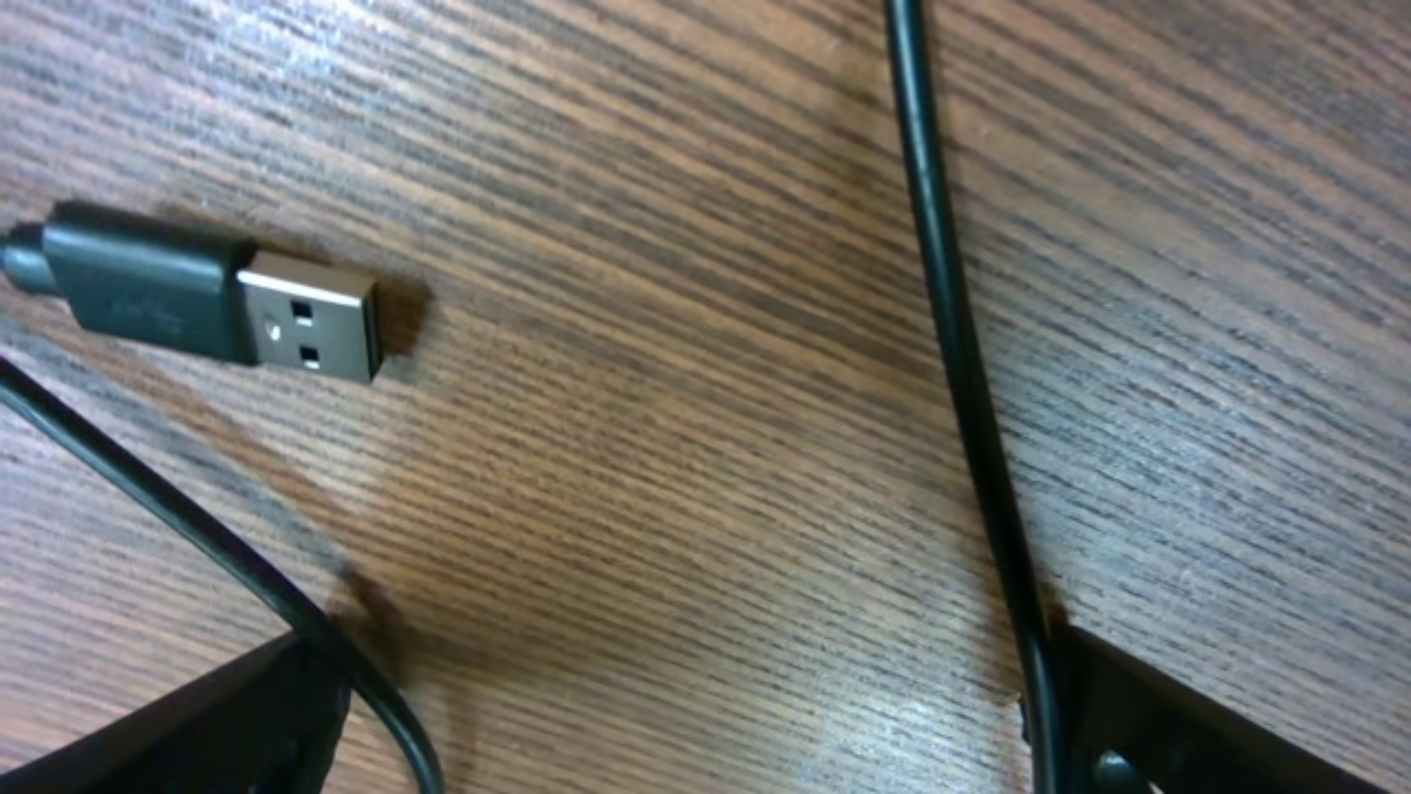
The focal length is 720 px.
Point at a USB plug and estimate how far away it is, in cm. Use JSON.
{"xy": [173, 285], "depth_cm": 7.2}
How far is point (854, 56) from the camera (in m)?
0.070
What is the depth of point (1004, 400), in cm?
8.3
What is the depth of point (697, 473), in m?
0.086
